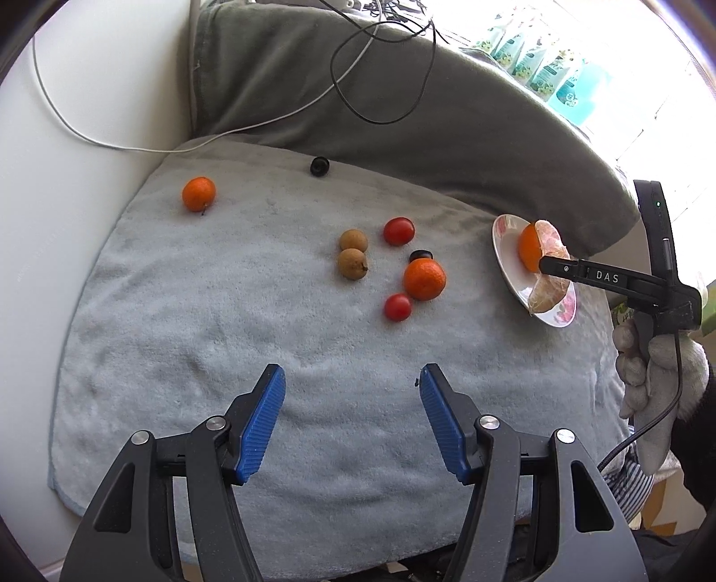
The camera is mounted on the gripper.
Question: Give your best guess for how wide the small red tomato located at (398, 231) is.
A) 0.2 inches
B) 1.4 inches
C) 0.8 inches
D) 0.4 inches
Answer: B

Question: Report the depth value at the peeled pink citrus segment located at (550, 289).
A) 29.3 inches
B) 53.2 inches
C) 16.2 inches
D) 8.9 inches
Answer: D

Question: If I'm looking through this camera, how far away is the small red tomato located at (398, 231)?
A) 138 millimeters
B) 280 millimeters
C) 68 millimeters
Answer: B

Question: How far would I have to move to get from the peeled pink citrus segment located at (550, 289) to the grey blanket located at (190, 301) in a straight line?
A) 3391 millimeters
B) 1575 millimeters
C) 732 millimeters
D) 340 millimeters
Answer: D

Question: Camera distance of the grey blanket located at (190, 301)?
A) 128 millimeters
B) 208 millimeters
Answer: B

